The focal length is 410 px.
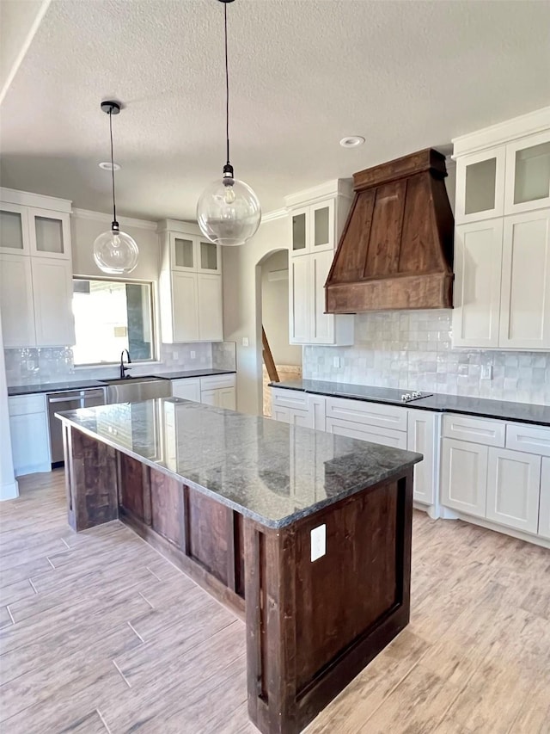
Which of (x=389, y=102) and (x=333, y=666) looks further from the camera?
(x=389, y=102)

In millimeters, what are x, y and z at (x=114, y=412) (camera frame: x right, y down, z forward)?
(-1137, 323, 2908)

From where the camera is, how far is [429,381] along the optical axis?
148 inches

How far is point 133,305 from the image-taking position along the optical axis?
5.63 metres

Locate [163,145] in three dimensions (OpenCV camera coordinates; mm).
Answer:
(-849, -1685, 3127)

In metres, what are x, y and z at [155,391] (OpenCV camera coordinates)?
(-1.48, 0.31, 5.08)

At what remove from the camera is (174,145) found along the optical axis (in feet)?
10.3

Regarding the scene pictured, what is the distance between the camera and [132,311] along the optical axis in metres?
5.62

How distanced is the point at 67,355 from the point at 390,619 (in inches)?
175

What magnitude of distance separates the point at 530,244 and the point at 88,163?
11.4 ft

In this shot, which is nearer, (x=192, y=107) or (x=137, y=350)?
(x=192, y=107)

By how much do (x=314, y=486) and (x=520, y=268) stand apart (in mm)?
2356

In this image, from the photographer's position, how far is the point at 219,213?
193 centimetres

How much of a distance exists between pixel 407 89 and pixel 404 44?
0.41 m

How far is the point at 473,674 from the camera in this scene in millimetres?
1794

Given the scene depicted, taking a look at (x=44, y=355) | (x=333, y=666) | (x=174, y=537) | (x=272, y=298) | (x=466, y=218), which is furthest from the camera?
(x=272, y=298)

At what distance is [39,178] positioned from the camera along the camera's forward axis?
3803 mm

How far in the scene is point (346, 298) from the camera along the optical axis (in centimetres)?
383

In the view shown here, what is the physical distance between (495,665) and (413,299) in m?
2.42

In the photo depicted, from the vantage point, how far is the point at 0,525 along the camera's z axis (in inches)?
127

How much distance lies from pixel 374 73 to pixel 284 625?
2694mm

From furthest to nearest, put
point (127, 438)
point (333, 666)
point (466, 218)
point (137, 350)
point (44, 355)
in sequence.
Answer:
1. point (137, 350)
2. point (44, 355)
3. point (466, 218)
4. point (127, 438)
5. point (333, 666)

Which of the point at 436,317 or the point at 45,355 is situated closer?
the point at 436,317
